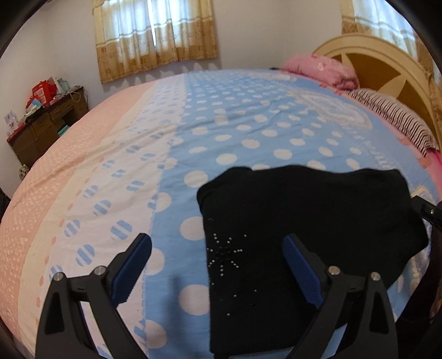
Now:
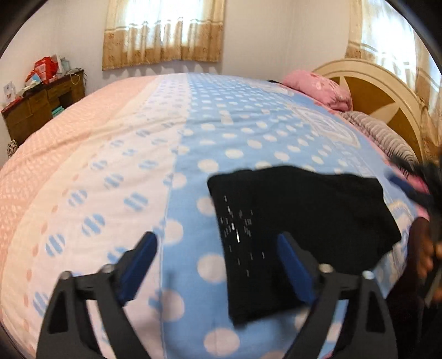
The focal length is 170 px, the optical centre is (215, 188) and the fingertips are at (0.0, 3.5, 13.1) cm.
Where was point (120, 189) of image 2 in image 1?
[108, 216]
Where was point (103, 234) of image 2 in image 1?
[93, 264]
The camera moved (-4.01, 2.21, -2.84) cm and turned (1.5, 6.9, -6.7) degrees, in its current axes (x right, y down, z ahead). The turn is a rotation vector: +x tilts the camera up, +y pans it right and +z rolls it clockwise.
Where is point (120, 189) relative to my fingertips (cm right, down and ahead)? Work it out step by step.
In image 1: (108, 216)
Lens distortion: too large to triangulate
Depth ≈ 19.5 cm
Right of the camera ≈ -12.4 cm
Down from the camera ≈ 0.1 cm
Offset = (right, down, depth) - fingertips = (-12.4, 0.1, 19.5) - (0.0, 3.5, 13.1) = (-12.4, -3.4, 6.4) cm
Between the fingers? no
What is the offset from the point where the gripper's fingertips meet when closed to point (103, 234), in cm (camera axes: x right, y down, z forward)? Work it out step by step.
In image 1: (93, 264)
Lens distortion: too large to triangulate
Depth ≈ 14.5 cm
Right of the camera ≈ -11.9 cm
Down from the camera ≈ 4.8 cm
Offset = (right, down, depth) - fingertips = (-11.9, 4.8, 14.5) - (0.0, 3.5, 13.1) = (-11.9, 1.3, 1.4) cm
Between the fingers? no
